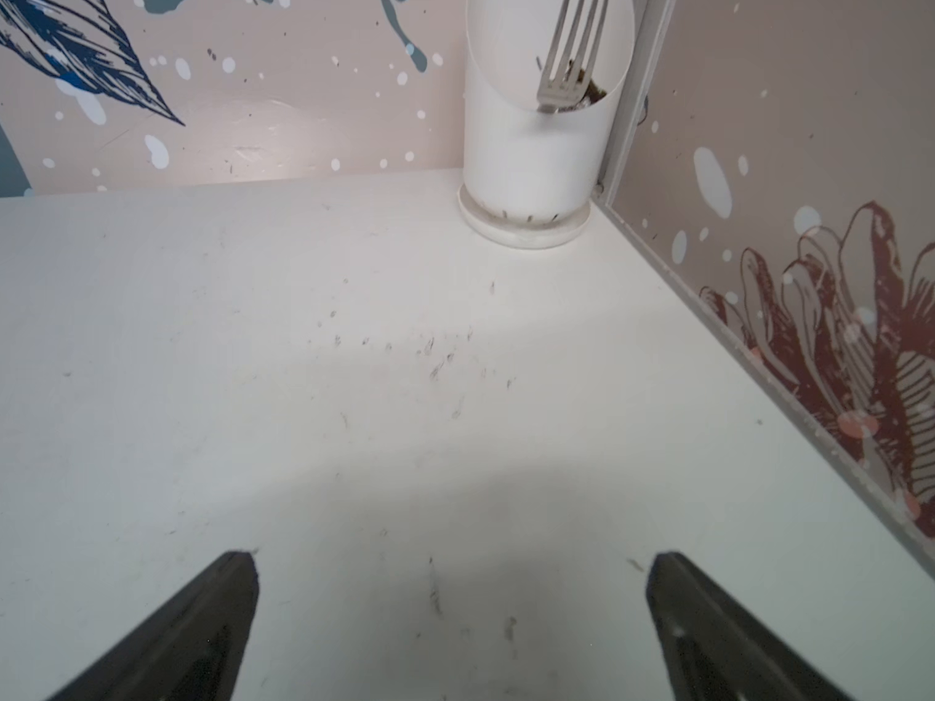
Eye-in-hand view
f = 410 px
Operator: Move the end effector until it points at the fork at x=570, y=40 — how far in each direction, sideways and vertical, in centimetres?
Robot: Right by 7.9cm, up by 13.0cm
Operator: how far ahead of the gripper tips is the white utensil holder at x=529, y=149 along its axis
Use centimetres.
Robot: 25.6cm
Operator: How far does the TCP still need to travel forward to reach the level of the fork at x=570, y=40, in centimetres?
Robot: 27.0cm
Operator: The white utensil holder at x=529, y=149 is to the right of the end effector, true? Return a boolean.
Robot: True
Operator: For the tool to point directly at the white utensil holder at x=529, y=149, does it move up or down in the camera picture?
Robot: Up
